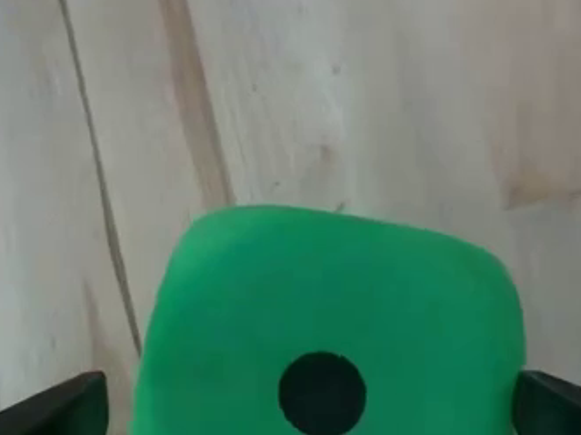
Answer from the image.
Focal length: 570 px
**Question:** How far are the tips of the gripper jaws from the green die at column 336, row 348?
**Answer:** ~0.9 centimeters.

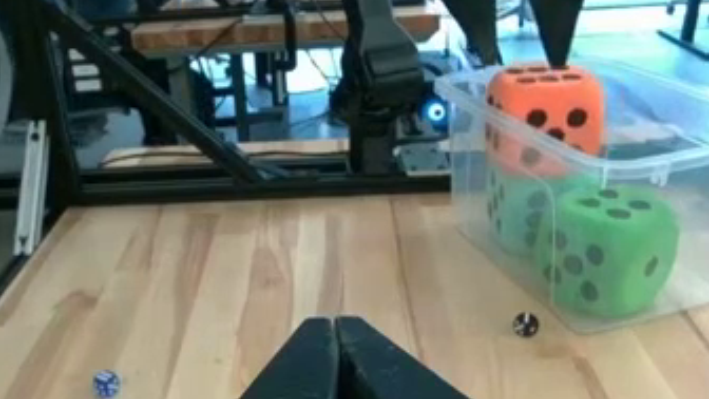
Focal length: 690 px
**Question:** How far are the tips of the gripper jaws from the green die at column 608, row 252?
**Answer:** ~45.0 centimeters.

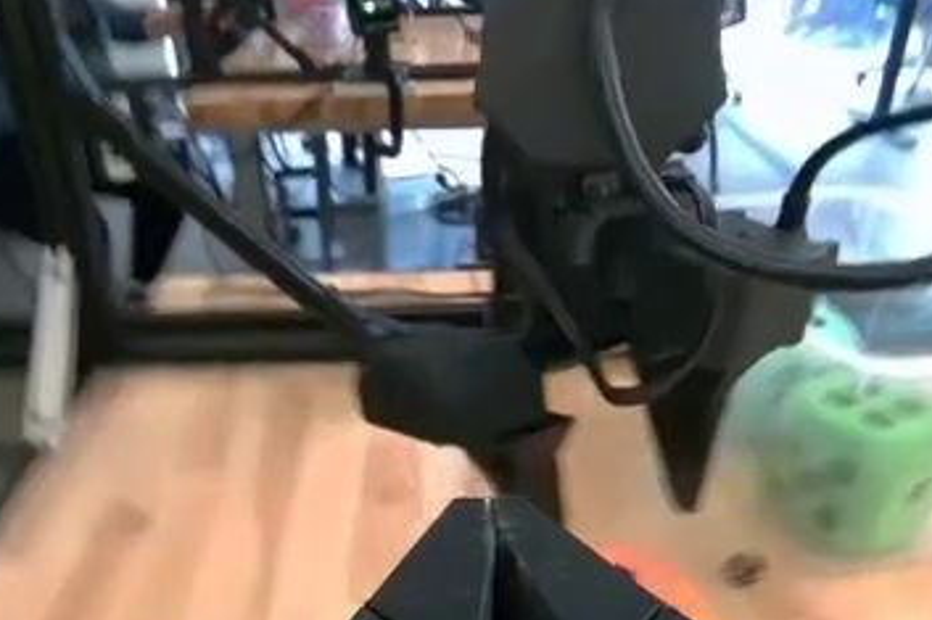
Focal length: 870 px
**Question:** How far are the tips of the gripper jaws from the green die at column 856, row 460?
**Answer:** ~41.1 centimeters.

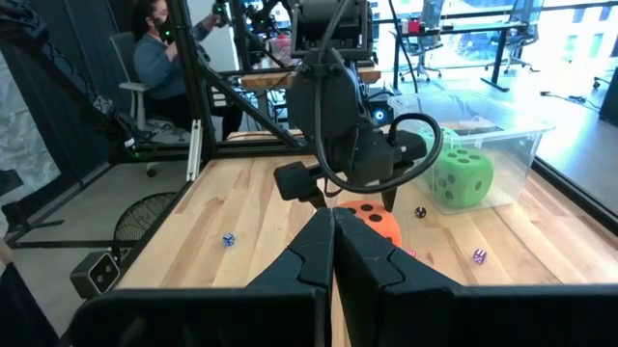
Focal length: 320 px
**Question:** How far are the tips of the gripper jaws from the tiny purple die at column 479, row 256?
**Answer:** ~40.2 centimeters.

